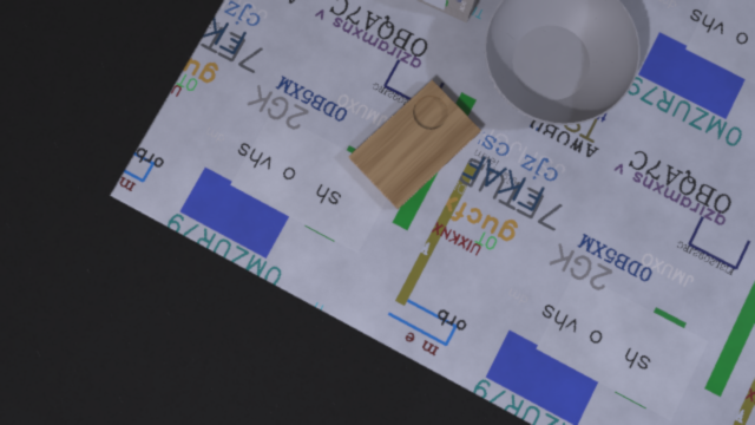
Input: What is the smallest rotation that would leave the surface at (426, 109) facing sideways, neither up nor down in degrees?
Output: 90
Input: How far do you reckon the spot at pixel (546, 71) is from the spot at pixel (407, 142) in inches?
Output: 7
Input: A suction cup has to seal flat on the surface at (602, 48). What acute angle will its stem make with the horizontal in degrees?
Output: 53
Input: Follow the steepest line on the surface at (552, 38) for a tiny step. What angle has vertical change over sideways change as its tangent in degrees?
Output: 0
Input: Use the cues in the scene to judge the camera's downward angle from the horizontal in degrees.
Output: 84
